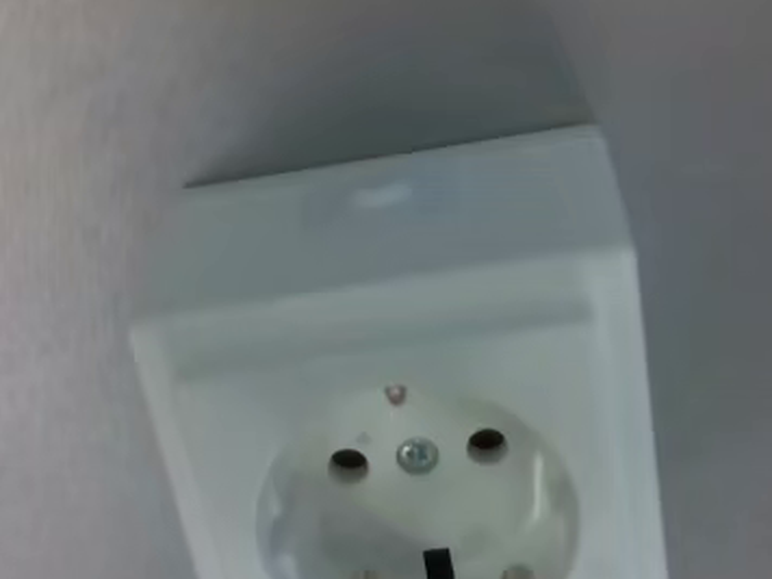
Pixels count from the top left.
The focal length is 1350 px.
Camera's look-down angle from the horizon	67°
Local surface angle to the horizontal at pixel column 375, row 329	28°
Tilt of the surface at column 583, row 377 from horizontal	7°
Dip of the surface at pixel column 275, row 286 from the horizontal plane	86°
